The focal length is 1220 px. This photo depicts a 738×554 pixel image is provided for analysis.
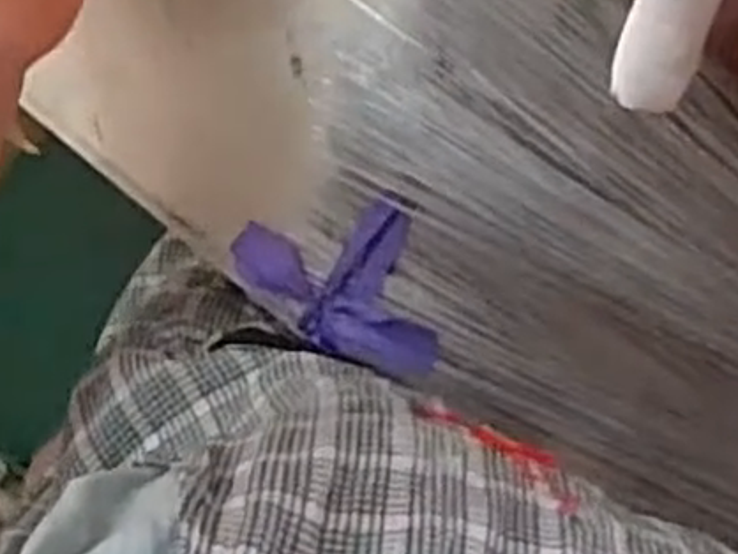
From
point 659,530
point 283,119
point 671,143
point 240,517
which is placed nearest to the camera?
point 240,517

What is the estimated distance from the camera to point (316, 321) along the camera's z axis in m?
0.490

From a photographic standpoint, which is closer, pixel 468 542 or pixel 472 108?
pixel 468 542

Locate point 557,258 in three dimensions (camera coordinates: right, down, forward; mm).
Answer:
(73, -7, 475)

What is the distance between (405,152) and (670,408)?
143mm

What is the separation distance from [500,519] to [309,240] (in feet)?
0.622

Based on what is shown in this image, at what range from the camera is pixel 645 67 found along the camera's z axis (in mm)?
404

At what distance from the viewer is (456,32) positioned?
467 mm

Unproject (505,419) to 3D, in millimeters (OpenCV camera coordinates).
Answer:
(56, 58, 498)

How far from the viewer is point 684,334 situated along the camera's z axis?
1.528 ft

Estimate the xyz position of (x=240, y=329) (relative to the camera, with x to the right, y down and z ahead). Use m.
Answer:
(-0.054, 0.022, 0.514)

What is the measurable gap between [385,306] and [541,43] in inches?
4.62

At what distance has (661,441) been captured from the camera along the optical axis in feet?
1.577

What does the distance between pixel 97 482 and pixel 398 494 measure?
0.091 metres

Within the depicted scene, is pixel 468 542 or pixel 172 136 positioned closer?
pixel 468 542

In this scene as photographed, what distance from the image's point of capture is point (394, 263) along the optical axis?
1.597 feet

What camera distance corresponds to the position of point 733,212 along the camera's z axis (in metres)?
0.449

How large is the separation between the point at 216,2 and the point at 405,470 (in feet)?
0.824

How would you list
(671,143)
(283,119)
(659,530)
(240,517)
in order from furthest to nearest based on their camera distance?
1. (283,119)
2. (671,143)
3. (659,530)
4. (240,517)

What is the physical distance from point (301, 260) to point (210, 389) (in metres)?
0.064

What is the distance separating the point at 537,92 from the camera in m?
0.464

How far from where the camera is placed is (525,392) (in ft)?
1.614

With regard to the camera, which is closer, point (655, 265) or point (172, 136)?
point (655, 265)
